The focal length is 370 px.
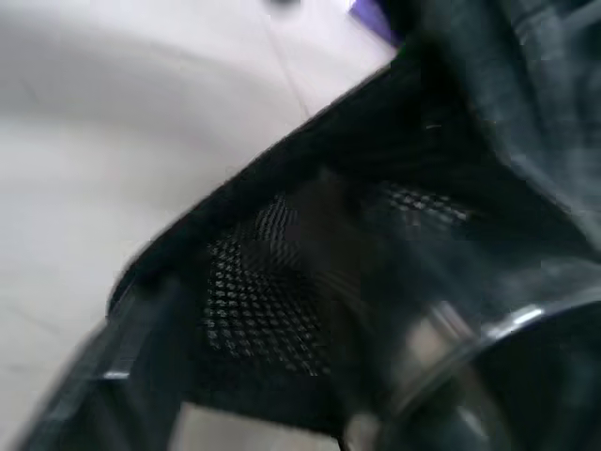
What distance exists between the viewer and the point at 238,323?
90mm

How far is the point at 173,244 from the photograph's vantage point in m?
0.074

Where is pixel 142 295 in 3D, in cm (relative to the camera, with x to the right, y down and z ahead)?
(-3.0, 1.4, 7.1)

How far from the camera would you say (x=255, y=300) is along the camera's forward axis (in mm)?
94

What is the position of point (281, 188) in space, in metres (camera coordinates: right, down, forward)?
(-0.003, -0.007, 0.069)

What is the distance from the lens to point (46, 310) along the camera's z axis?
0.378 ft

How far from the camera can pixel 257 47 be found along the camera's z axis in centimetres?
29.0

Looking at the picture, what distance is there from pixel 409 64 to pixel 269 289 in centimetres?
6.3

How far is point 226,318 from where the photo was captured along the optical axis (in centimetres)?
9.0

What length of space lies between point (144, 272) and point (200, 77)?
0.610 feet

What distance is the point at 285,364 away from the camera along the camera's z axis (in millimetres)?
81

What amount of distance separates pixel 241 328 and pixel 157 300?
2.5 centimetres

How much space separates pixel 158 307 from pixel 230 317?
25mm

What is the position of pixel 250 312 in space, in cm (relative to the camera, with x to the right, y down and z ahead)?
(-1.2, 2.2, 9.1)

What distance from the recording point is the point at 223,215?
0.074 metres

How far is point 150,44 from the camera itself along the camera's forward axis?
0.724 ft
